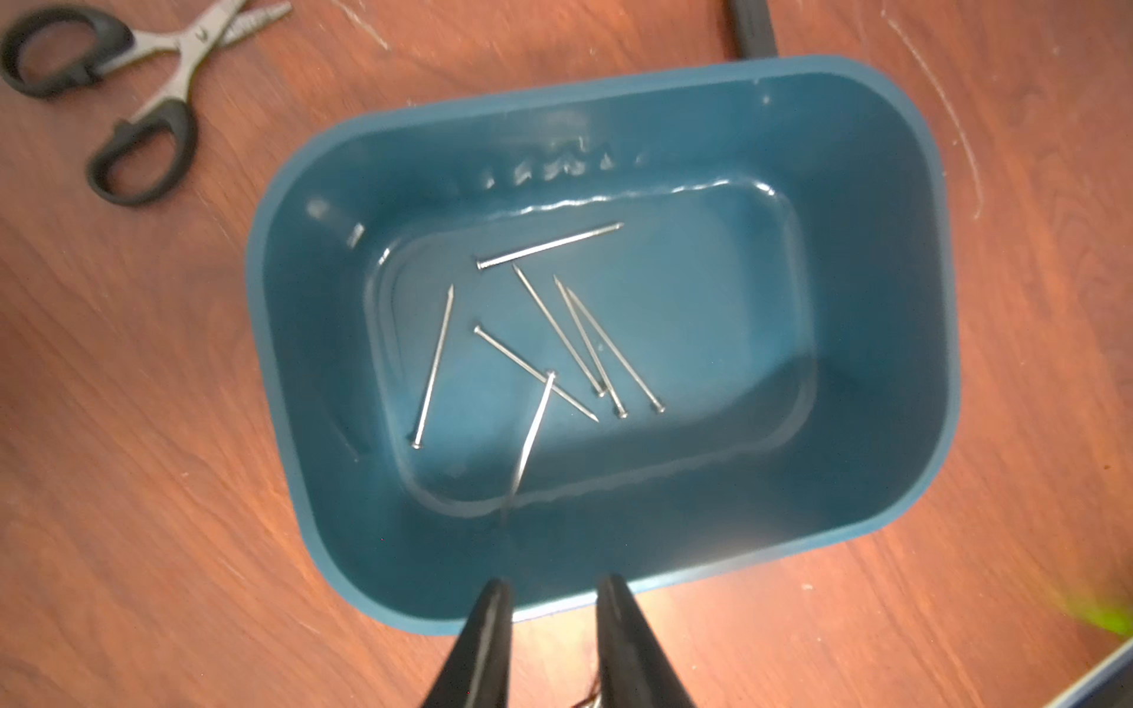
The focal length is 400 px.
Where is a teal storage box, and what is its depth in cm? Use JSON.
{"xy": [858, 185], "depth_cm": 16.8}
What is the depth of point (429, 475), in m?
0.194
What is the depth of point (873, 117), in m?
0.145
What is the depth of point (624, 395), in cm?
19.9
